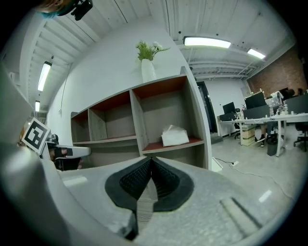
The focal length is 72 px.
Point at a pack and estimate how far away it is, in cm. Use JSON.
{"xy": [175, 135], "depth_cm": 27.0}
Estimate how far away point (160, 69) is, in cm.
41.5
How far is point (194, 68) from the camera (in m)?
2.037
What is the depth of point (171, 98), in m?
0.391
